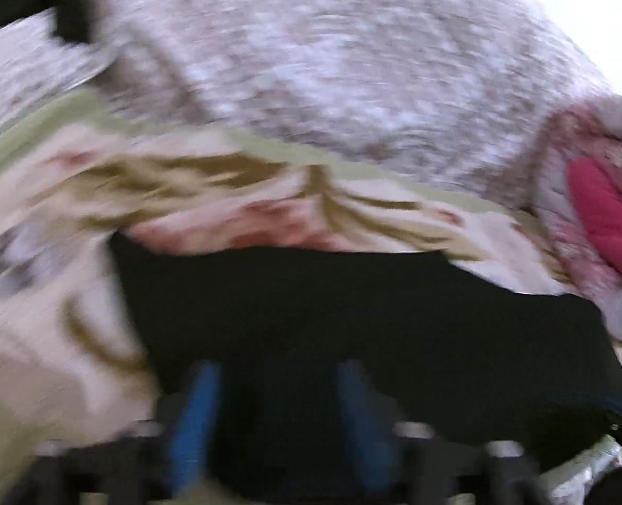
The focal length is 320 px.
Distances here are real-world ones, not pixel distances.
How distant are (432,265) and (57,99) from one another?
48.1 cm

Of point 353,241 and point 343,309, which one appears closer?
point 343,309

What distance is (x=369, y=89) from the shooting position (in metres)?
0.46

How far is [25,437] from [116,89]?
49.7 centimetres

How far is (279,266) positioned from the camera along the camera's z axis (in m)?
0.25

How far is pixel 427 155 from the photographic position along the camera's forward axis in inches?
20.59

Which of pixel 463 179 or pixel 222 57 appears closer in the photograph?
pixel 222 57

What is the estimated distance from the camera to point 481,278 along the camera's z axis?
31.3 cm

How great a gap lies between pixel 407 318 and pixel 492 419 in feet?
0.35

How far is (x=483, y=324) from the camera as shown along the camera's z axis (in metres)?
0.26

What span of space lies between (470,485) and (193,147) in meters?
0.37

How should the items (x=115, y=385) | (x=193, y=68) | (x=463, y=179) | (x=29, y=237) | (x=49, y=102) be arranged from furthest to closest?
(x=463, y=179)
(x=193, y=68)
(x=49, y=102)
(x=29, y=237)
(x=115, y=385)

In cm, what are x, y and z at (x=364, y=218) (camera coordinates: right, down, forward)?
(6.4, -4.0, 37.4)

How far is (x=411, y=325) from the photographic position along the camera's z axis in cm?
23.4

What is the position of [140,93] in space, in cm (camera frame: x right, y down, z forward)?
(-25.5, -25.7, 40.7)

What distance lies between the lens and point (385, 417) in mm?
86

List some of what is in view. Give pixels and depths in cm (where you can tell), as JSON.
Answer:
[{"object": "black pants", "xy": [359, 311], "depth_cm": 23.2}, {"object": "quilted bedspread", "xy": [333, 70], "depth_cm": 44.6}, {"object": "floral blanket", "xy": [19, 248], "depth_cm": 15.9}, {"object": "rolled pink comforter", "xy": [615, 217]}]

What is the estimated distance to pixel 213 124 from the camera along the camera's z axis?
40.8cm
